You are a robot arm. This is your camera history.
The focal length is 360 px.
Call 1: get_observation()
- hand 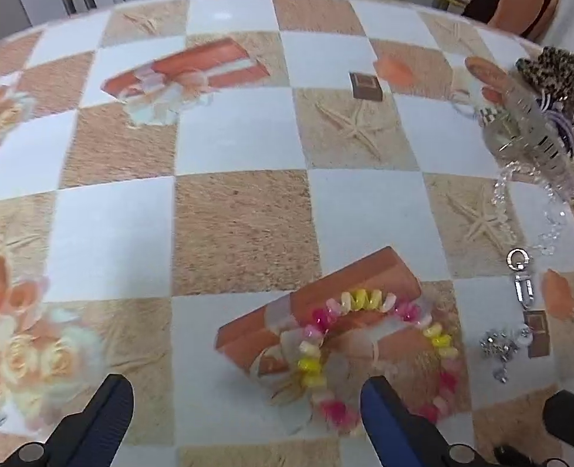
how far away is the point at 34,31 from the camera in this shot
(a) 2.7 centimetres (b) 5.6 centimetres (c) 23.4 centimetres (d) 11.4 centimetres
c
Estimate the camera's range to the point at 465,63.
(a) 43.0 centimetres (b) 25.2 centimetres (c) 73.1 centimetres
b
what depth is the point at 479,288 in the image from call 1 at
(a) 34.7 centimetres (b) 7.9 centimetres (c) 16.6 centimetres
c
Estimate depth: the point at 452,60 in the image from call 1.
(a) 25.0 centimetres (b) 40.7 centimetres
a
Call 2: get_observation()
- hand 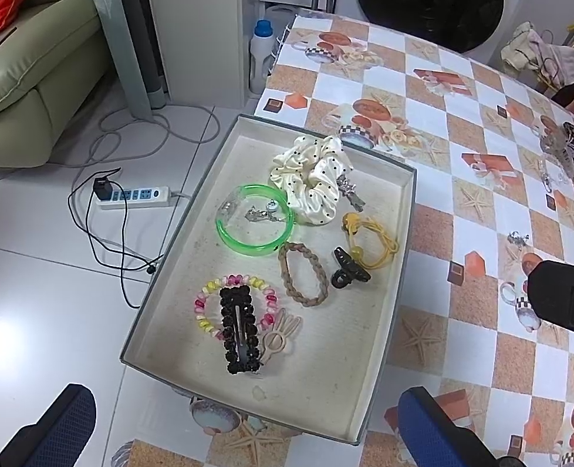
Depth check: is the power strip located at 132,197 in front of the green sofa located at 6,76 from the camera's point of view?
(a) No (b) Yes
a
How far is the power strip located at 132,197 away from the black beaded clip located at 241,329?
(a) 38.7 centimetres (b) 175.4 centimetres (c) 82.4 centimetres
c
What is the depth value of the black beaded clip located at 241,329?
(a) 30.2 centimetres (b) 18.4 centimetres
a
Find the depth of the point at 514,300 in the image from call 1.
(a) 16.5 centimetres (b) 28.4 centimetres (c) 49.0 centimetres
a
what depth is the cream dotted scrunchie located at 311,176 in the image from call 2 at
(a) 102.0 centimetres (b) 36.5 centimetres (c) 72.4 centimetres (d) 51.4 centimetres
b
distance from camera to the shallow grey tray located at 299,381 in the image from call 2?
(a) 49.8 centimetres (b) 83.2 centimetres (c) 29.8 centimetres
c
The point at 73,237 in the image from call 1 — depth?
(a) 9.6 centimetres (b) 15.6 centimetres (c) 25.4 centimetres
b
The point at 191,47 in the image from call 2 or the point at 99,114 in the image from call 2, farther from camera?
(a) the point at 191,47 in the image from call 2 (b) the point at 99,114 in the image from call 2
b
